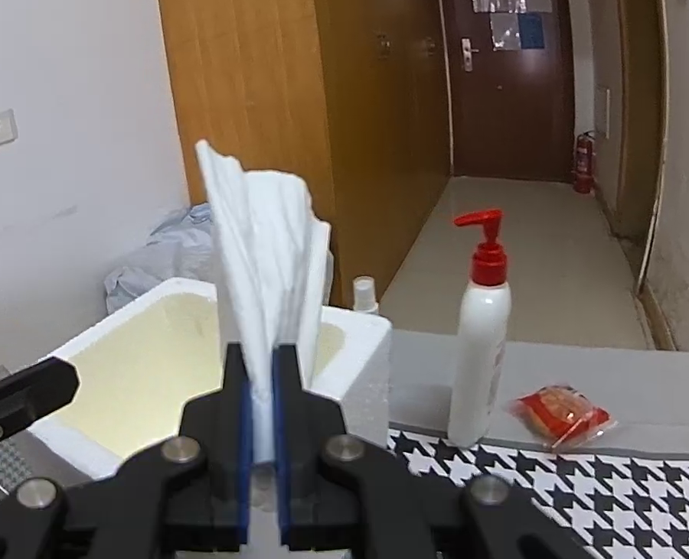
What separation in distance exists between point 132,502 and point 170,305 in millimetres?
278

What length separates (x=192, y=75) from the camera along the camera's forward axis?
144.3 centimetres

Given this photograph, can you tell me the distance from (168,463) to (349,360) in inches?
6.98

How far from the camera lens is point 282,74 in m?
1.344

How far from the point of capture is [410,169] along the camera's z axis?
8.047ft

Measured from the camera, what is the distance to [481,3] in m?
3.083

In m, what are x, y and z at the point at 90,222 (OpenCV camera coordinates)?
(-0.757, -0.162, 1.254)

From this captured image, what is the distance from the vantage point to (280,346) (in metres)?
0.114

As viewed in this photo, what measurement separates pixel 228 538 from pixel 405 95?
241.7 centimetres

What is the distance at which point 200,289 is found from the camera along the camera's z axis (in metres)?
0.332

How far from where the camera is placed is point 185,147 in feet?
5.223

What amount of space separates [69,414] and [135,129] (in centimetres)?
135.5

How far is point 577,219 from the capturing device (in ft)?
9.139

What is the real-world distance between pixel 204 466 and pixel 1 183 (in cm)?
124.2

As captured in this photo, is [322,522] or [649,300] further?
[649,300]

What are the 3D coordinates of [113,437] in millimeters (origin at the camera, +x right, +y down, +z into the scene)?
(-156, 115, 287)

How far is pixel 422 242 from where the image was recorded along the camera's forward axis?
2660mm

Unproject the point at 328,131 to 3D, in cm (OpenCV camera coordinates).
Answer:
(-4.1, -45.3, 139.1)

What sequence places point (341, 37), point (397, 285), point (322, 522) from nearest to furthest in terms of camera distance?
point (322, 522) < point (341, 37) < point (397, 285)

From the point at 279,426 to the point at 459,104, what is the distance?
12.594 feet

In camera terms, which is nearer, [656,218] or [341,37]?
[341,37]

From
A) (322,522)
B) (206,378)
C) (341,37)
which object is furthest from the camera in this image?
(341,37)
